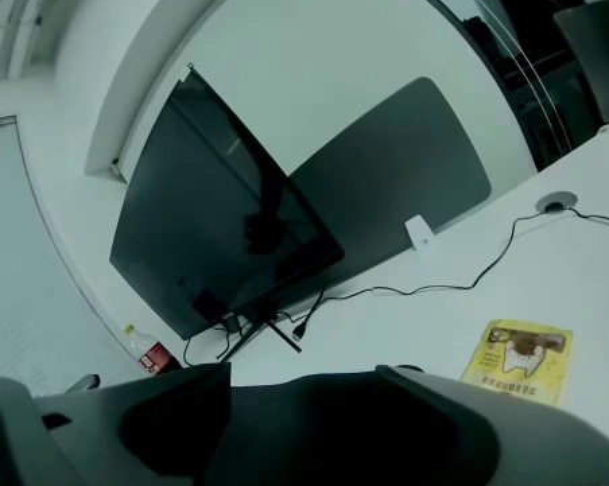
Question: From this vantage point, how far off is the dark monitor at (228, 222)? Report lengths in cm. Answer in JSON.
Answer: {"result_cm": 32.5}

